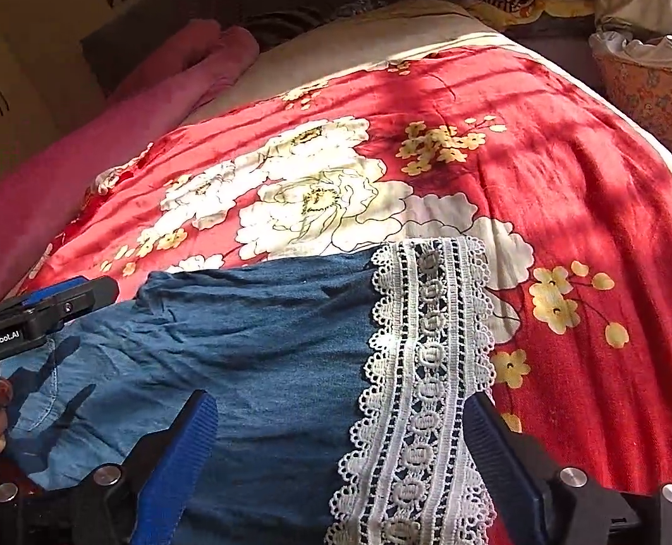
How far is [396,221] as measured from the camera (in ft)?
0.968

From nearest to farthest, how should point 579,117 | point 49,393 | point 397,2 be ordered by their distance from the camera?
point 49,393 → point 579,117 → point 397,2

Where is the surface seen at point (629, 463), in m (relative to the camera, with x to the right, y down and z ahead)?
(0.142, 0.089, 0.129)

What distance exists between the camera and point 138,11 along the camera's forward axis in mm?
1712

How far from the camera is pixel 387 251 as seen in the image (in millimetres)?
239

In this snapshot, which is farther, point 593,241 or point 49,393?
point 49,393

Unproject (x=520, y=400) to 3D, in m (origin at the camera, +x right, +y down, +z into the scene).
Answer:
(0.093, 0.063, 0.172)

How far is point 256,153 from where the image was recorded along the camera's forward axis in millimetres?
488

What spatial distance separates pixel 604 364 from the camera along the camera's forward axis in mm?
165

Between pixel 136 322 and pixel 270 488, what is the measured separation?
0.668ft

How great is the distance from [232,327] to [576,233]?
0.246 metres

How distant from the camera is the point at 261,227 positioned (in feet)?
1.200

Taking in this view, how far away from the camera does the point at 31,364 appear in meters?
0.300

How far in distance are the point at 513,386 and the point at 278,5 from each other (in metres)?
2.060

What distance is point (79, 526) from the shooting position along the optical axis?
2.08 inches

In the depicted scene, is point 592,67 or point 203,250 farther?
point 592,67

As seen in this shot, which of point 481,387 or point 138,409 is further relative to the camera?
point 138,409

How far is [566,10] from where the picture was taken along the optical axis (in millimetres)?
1068

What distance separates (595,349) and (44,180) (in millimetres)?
959

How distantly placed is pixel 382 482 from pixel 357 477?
13 mm

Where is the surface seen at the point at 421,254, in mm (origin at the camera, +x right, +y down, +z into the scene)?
(50, -11, 225)

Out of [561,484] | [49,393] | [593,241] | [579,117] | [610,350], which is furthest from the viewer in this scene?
[579,117]

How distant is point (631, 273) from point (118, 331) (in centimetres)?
39.7
